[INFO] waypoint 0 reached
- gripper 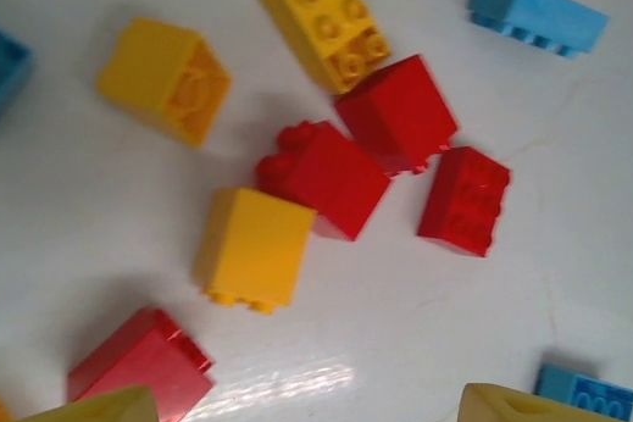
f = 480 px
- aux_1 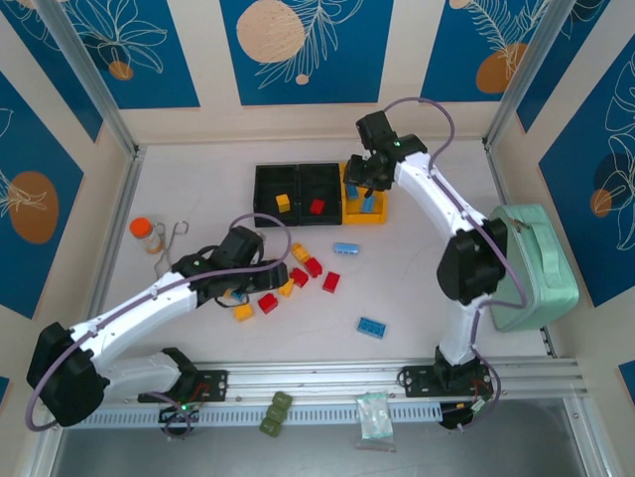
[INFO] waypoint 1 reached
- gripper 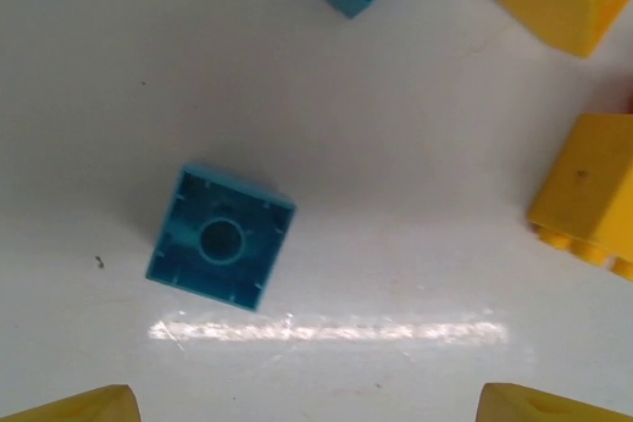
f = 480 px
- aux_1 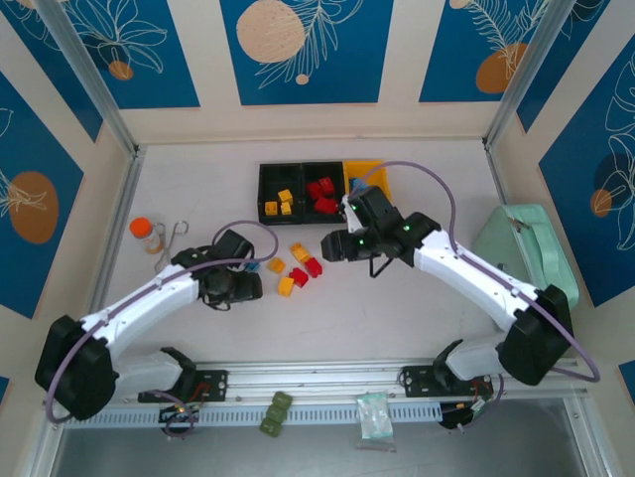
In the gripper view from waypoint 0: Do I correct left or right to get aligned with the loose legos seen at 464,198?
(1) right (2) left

1

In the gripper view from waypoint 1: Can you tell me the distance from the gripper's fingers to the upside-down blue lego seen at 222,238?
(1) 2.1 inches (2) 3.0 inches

1

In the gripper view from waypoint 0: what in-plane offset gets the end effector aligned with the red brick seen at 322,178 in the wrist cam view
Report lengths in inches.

right by 0.3 inches; up by 0.4 inches

